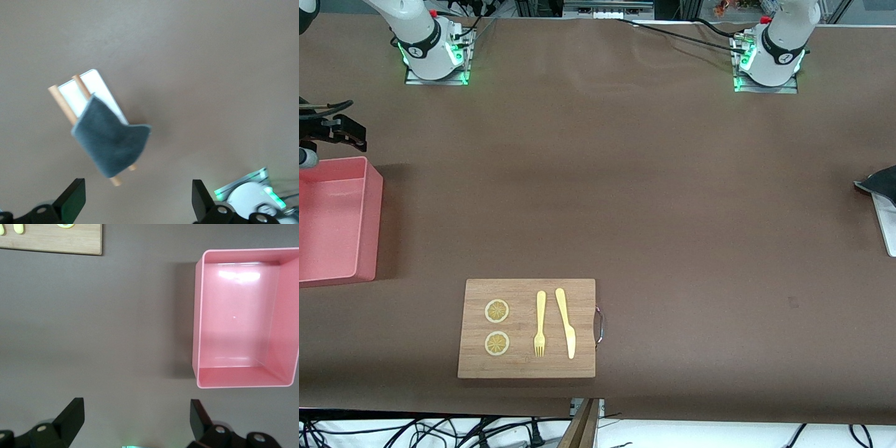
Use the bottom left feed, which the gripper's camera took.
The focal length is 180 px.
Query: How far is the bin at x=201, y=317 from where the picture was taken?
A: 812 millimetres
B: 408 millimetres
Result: B: 408 millimetres
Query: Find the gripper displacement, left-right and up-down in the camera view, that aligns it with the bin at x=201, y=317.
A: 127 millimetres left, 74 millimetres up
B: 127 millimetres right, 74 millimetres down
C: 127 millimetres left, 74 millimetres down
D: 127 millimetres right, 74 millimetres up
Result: D: 127 millimetres right, 74 millimetres up
